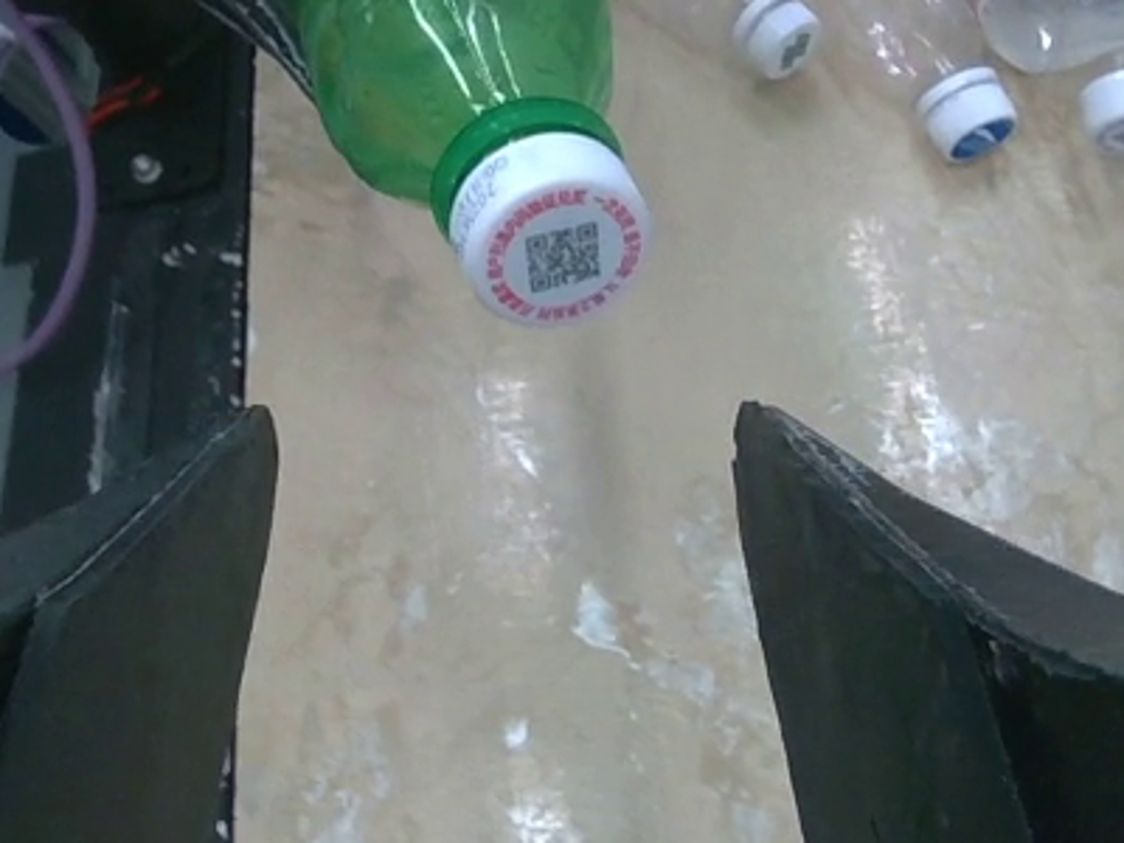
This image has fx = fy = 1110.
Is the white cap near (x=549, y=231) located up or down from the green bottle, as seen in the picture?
down
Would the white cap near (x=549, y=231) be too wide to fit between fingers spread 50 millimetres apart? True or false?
False
